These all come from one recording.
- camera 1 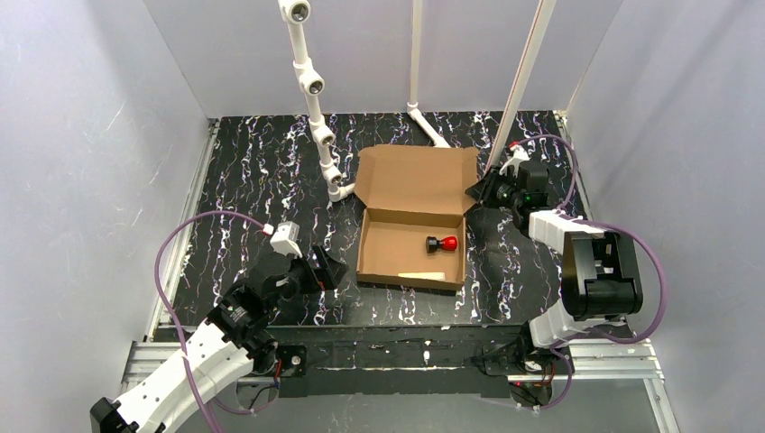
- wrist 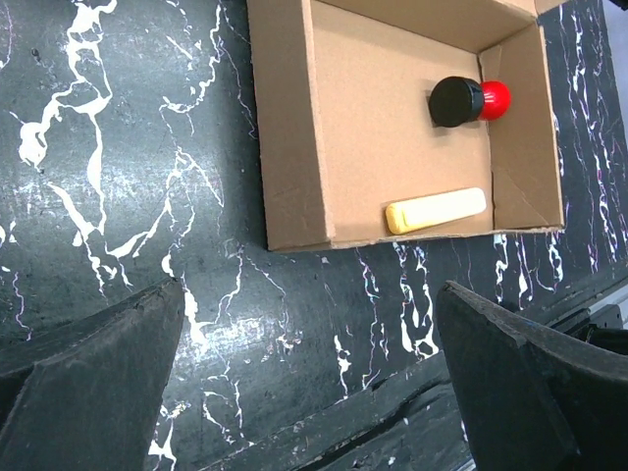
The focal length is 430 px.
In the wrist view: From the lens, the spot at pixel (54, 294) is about 0.201 metres away.
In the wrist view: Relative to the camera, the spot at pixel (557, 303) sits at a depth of 0.473 metres.
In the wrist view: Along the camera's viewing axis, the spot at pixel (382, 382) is 0.318 metres out.
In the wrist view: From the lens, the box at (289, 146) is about 0.240 metres away.
